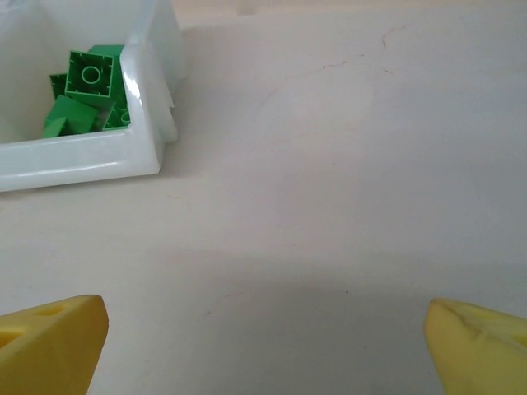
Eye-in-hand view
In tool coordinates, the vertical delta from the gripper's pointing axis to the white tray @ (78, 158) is 0.3 cm up.
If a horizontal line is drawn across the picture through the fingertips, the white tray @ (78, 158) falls above it.
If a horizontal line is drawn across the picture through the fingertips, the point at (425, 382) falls below it.
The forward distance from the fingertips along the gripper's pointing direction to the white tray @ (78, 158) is 12.2 cm.
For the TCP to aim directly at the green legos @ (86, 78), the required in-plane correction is 13.9 cm to the left and 4.3 cm up.
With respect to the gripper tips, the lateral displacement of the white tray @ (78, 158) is 11.8 cm to the left.
